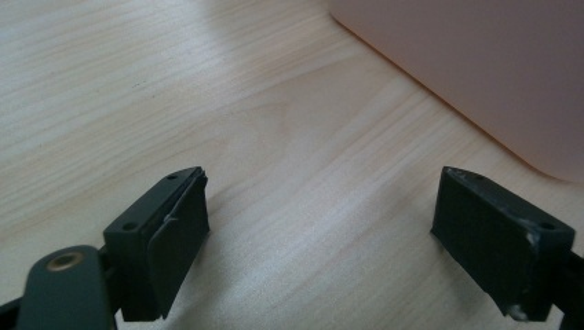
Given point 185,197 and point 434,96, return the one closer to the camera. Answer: Point 185,197
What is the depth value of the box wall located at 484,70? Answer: Around 11cm
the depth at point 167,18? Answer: Around 16cm
